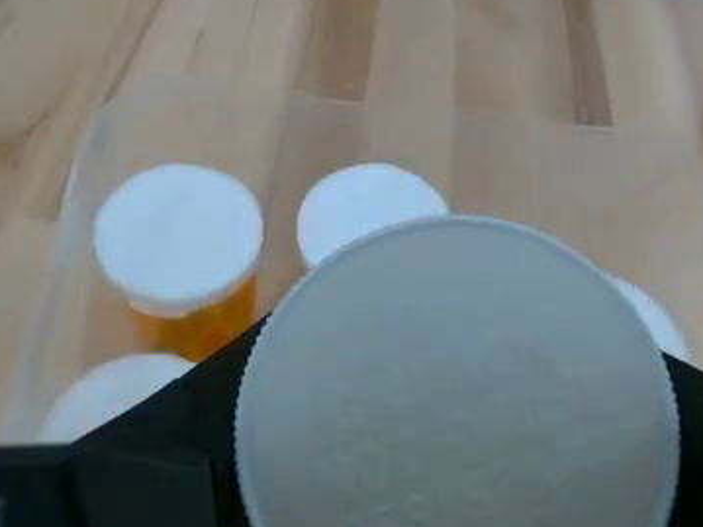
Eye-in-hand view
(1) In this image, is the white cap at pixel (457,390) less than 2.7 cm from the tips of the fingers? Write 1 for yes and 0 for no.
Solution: 0
